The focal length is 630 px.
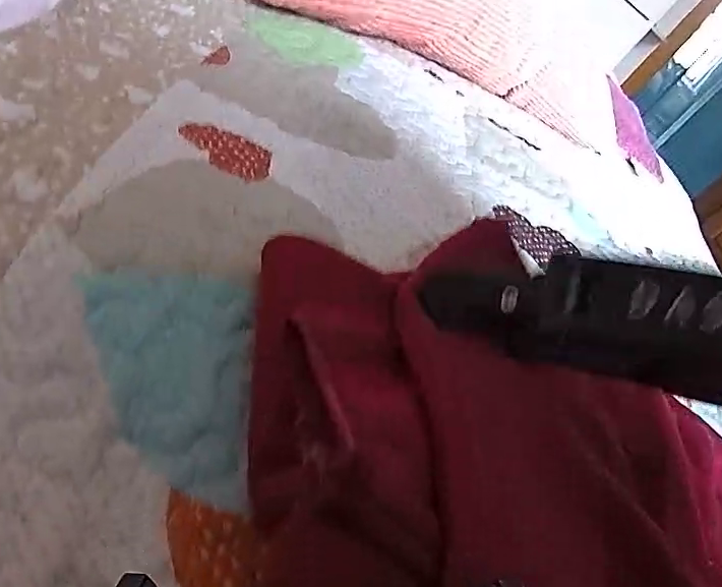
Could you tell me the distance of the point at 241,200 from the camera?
23.7 cm

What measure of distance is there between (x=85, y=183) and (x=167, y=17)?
0.620ft

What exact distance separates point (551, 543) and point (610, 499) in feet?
0.101

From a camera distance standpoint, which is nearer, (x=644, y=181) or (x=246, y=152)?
(x=246, y=152)

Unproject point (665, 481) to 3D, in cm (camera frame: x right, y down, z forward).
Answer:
(10.6, 5.9, 19.0)

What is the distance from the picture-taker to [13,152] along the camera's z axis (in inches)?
7.27

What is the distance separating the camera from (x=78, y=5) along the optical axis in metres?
0.290

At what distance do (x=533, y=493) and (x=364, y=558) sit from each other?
0.053m

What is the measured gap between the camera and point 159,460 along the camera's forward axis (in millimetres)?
143

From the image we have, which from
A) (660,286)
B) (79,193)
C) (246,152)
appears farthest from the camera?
(246,152)

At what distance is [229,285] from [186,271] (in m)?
0.015

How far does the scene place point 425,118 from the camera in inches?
17.00

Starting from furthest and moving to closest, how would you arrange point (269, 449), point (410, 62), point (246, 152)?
1. point (410, 62)
2. point (246, 152)
3. point (269, 449)

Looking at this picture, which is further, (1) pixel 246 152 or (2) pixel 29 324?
(1) pixel 246 152

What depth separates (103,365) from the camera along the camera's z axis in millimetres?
152

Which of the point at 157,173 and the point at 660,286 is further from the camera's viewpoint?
the point at 157,173

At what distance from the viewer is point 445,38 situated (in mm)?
504

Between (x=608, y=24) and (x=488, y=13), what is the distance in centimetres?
174.0

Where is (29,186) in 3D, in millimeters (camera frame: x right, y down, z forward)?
(-103, -39, 180)

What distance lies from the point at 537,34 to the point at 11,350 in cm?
53.1

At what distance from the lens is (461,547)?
12.5 centimetres

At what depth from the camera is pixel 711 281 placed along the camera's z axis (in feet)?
0.388

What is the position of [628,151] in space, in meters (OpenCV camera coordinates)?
(0.364, -0.211, 0.796)
